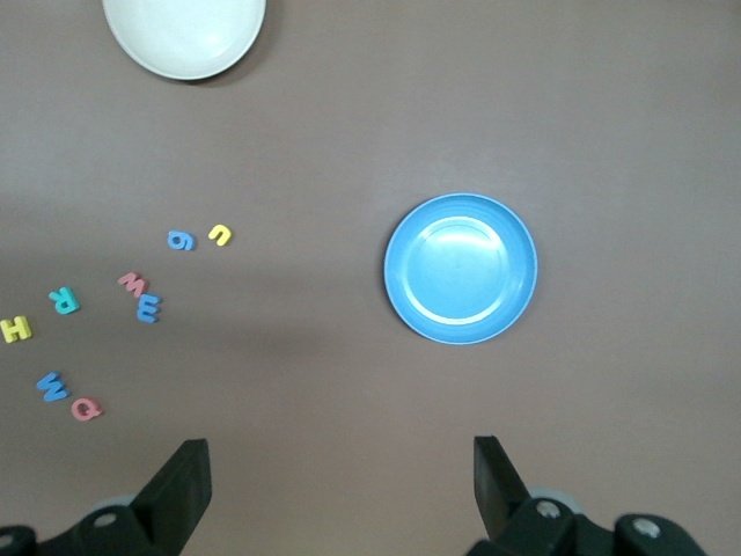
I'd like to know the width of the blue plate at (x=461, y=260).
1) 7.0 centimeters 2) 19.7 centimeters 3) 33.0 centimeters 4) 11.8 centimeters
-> 2)
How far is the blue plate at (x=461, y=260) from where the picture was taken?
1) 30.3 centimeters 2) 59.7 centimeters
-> 2)
